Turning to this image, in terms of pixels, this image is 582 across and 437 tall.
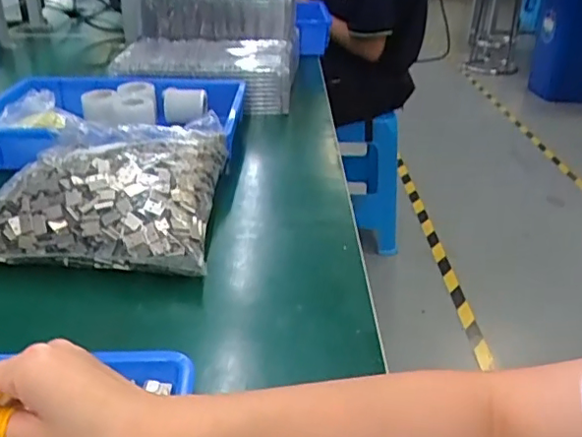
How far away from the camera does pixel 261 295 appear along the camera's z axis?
53.4cm

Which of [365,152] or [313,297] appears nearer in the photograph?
[313,297]

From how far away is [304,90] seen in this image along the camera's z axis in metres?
1.076

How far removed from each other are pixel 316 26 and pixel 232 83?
47.3cm

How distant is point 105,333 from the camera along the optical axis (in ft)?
1.767

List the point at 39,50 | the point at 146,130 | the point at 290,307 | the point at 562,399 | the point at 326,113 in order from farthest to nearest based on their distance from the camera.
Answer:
1. the point at 39,50
2. the point at 326,113
3. the point at 146,130
4. the point at 290,307
5. the point at 562,399

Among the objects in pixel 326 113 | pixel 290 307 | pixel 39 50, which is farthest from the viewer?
pixel 39 50

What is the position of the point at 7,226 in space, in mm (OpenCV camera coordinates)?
(-267, 8, 523)

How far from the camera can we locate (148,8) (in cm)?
105.0

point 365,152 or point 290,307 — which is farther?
point 365,152

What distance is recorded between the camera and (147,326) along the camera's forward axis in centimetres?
53.7

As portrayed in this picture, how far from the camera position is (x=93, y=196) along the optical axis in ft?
1.753

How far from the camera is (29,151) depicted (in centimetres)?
68.8

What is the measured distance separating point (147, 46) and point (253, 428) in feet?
2.783

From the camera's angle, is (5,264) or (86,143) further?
(86,143)

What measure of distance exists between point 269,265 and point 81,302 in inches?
7.32

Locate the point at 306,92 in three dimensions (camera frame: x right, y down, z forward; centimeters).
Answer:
(2.8, -23.7, 107.5)

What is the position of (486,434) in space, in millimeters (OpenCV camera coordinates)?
(114, 126, 342)

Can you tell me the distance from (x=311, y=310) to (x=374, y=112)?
5.337ft

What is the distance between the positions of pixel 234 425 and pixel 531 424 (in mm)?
173

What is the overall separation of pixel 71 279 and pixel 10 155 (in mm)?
257

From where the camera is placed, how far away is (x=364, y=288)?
1.731ft

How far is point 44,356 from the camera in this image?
0.292 metres
